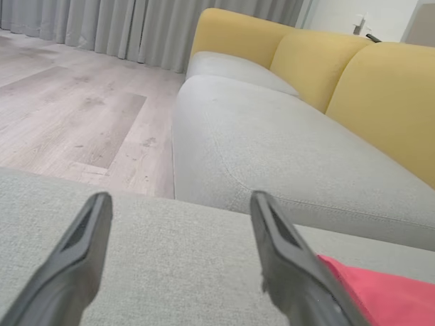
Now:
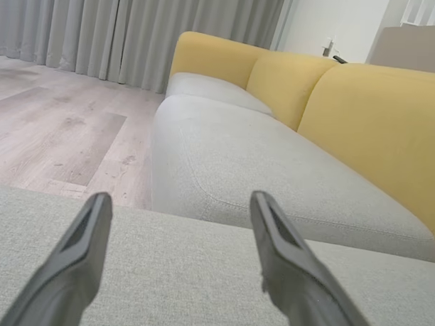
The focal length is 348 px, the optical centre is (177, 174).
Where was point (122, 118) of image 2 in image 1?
[142, 98]
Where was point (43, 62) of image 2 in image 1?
[62, 40]
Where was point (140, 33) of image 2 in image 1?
[160, 10]
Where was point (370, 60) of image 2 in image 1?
[406, 38]
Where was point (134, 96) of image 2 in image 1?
[154, 76]
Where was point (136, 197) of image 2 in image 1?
[157, 181]
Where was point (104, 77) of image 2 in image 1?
[124, 56]
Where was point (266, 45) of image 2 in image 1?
[292, 22]
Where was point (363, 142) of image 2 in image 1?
[399, 127]
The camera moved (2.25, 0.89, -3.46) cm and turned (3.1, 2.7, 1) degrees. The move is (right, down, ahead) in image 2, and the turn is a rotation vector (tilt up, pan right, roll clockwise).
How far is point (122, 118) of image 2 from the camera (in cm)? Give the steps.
Same point in image 1: (142, 98)
Lens distortion: small
With the camera's turn undone = (142, 98) rotated by (-3.1, -2.7, -1) degrees = (125, 118)
Disparity in x = 125 - 122 = 3 px, too small to triangulate
Estimated depth ~ 232.2 cm
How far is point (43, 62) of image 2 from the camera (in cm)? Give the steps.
Same point in image 1: (62, 40)
Lens distortion: small
With the camera's turn undone = (62, 40) rotated by (-3.1, -2.7, -1) degrees = (44, 61)
Disparity in x = 44 - 43 = 1 px, too small to triangulate
Estimated depth ~ 352.4 cm
